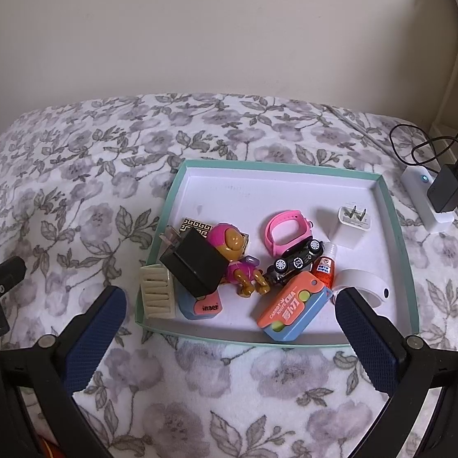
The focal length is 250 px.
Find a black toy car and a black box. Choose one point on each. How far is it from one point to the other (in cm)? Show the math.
Black toy car: at (300, 255), depth ≈ 24.6 cm
Black box: at (195, 262), depth ≈ 20.9 cm
Offset in the image plane ≈ 10.0 cm
Depth offset = 24.6 - 20.9 = 3.7 cm
Distance = sqrt(offset in the image plane^2 + depth offset^2) = sqrt(10.0^2 + 3.7^2) = 10.7 cm
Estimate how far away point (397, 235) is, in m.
0.263
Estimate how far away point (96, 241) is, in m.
0.307
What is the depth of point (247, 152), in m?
0.395
